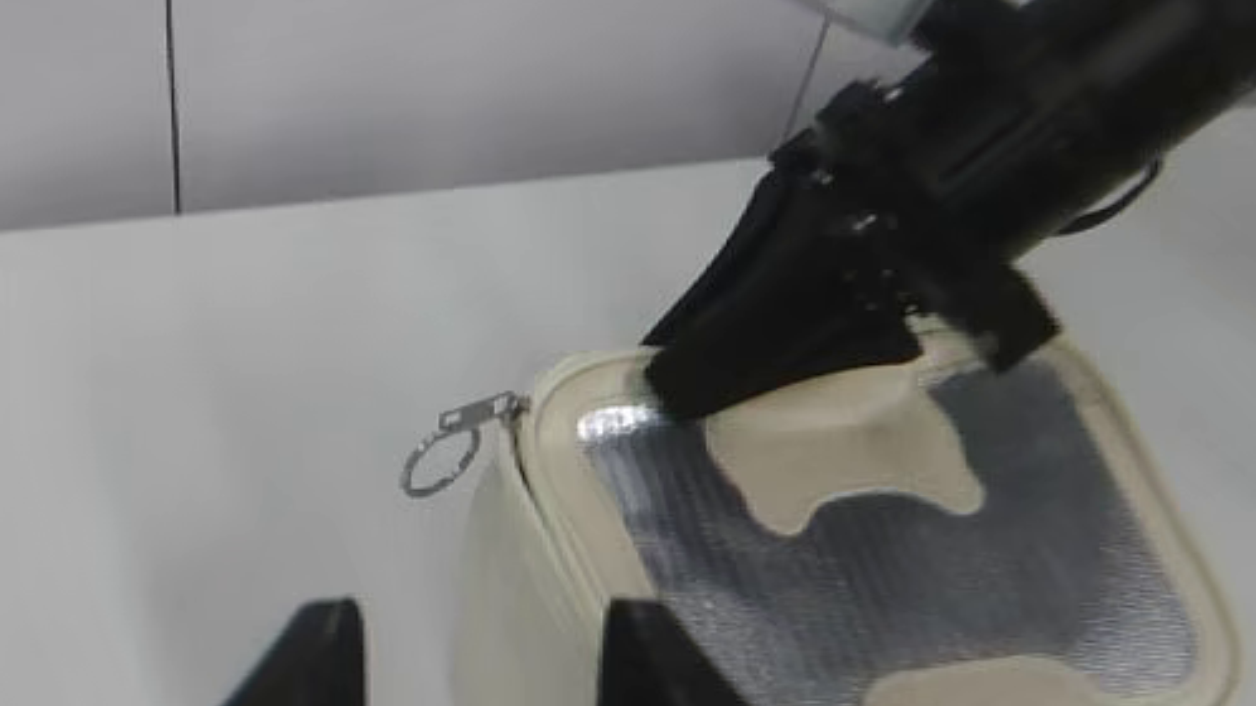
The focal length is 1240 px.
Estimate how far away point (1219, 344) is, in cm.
62.7
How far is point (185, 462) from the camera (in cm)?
51.2
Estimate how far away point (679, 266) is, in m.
0.641
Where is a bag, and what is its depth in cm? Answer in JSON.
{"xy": [934, 555], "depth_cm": 32.3}
